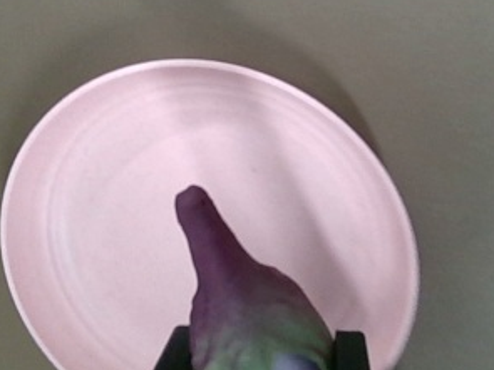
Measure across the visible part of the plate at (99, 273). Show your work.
True size ≈ 18.9 cm
Opposite edges: (0, 233), (406, 212)
Size in pixels = √((406 − 0)² + (233 − 212)²) = 407 px
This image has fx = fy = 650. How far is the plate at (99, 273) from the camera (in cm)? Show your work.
Depth = focal length × true size ÷ size in pixels = 650 × 18.9 ÷ 407 = 30.2 cm
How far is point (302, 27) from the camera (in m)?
0.289
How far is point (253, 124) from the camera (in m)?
0.298
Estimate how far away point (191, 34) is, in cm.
29.5
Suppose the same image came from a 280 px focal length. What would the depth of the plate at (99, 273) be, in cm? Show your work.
Depth = focal length × true size ÷ size in pixels = 280 × 18.9 ÷ 407 = 13.0 cm
